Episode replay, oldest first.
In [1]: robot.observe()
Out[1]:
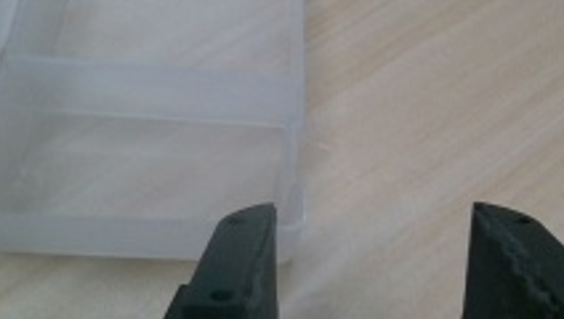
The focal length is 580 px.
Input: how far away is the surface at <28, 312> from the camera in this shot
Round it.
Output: 13 cm.
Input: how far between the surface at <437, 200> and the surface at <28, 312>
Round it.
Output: 10 cm.
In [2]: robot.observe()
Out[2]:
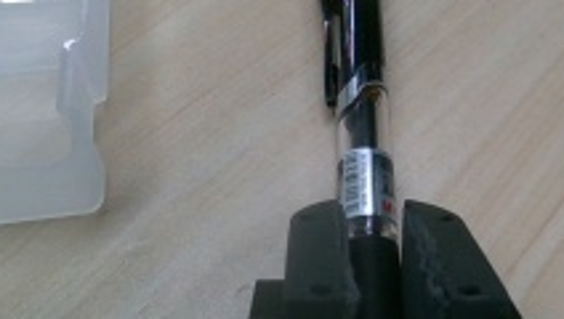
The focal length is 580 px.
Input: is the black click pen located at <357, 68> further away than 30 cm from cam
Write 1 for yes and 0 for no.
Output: 0
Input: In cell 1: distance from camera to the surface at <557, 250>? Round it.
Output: 8 cm.
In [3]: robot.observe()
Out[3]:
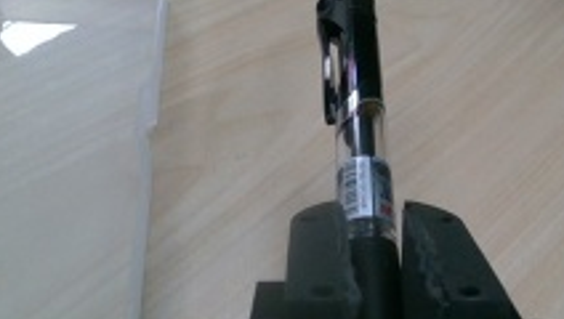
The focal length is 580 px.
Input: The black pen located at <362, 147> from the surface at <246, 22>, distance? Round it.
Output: 14 cm.
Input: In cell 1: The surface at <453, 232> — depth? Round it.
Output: 15 cm.
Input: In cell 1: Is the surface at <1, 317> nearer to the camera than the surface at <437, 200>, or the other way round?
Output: The surface at <1, 317>.
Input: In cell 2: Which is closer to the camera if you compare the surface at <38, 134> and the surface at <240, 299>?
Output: The surface at <240, 299>.
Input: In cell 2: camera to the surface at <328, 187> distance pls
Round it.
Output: 12 cm.
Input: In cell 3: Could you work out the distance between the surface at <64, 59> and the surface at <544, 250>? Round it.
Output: 18 cm.
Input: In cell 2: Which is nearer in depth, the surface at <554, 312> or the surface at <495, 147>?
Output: The surface at <554, 312>.
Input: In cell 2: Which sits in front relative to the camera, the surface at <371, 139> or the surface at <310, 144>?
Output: The surface at <371, 139>.
